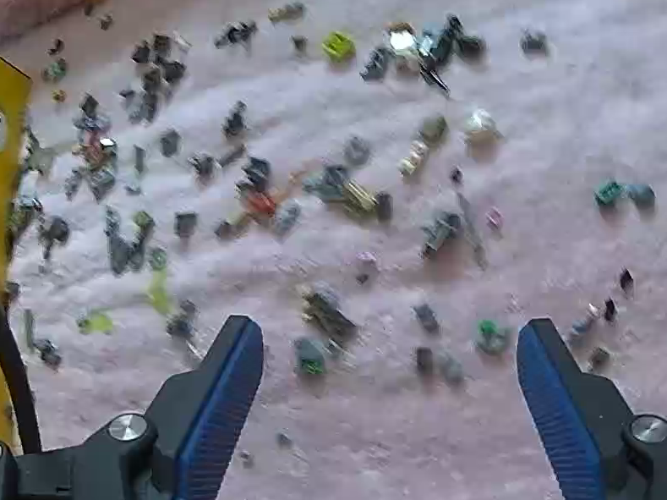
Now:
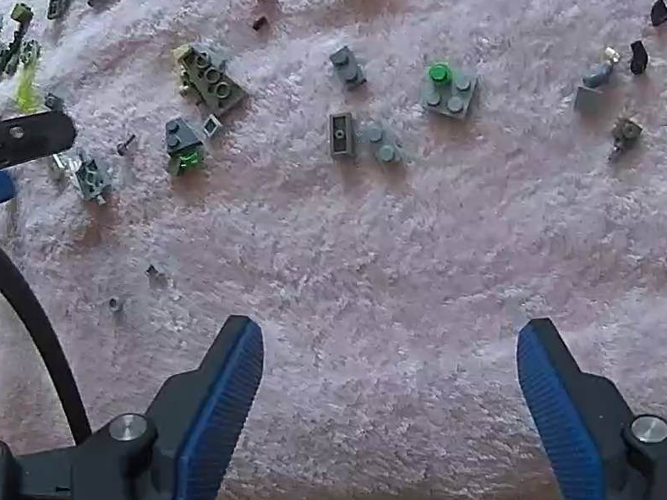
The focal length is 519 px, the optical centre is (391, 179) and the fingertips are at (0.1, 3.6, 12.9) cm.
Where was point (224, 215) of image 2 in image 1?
[338, 404]
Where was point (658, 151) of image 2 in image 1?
[618, 365]
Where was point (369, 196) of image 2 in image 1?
[439, 396]
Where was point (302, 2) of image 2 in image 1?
[393, 265]
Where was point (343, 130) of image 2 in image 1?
[425, 358]
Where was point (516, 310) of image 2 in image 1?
[531, 463]
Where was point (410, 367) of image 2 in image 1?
[463, 497]
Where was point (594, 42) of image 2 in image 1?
[582, 301]
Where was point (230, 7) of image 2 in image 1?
[339, 262]
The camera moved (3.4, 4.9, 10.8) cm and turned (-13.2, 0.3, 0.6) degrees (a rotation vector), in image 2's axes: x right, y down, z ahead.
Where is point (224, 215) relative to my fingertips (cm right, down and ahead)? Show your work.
In image 1: (338, 404)
Lens distortion: significant, but it mostly cancels in the depth
With the camera's turn undone = (338, 404) rotated by (13.2, -0.3, -0.6) degrees = (341, 273)
Disparity in x = 341 − 224 = 117 px
Pixels from centre = 341 − 391 = -50 px
Depth = (focal length × move right − pixels from centre × move ahead) ÷ disparity = (519 × 3.4 − (-50) × 10.8) ÷ 117 = (1764.6 − (-540)) ÷ 117 = 2304.6 ÷ 117 = 19.7 cm
Right of the camera ≈ -6.6 cm
Down from the camera ≈ 1.4 cm
Offset = (right, down, depth) − fingertips = (-6.6, 1.4, 19.7) − (0.1, 3.6, 12.9) = (-6.7, -2.2, 6.8) cm
Between the fingers? no
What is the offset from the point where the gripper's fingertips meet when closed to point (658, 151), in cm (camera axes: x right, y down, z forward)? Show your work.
In image 1: (618, 365)
Lens distortion: too large to triangulate
Depth by eye ≈ 15.3 cm
Right of the camera ≈ 8.7 cm
Down from the camera ≈ -0.9 cm
Offset = (right, down, depth) − fingertips = (8.7, -0.9, 15.3) − (0.1, 3.6, 12.9) = (8.6, -4.5, 2.4) cm
Between the fingers? no
